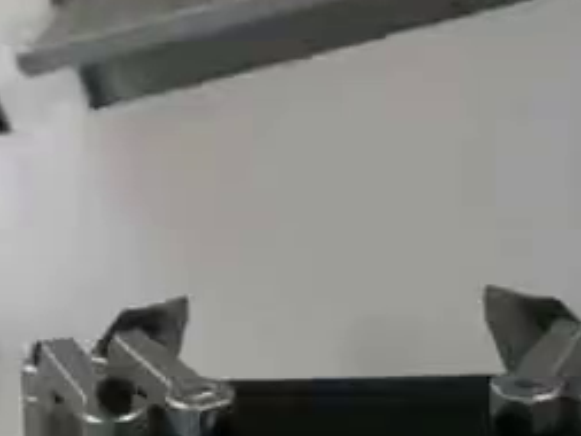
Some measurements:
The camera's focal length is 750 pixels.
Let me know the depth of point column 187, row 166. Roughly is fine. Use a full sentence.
Looking through the camera, point column 187, row 166 is about 0.47 m away.

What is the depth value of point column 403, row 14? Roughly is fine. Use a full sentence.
The image puts point column 403, row 14 at a depth of 1.44 m.

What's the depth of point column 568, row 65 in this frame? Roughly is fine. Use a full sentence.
Point column 568, row 65 appears at a camera distance of 0.48 m.

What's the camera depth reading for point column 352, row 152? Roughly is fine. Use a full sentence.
The distance between the lens and point column 352, row 152 is 0.44 m.

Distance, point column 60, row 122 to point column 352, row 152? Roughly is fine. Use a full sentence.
A string stretched from point column 60, row 122 to point column 352, row 152 would measure 0.25 m.

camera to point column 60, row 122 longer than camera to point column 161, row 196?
yep

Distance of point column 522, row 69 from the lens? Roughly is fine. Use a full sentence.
Along the camera's viewing axis, point column 522, row 69 is 0.49 m out.

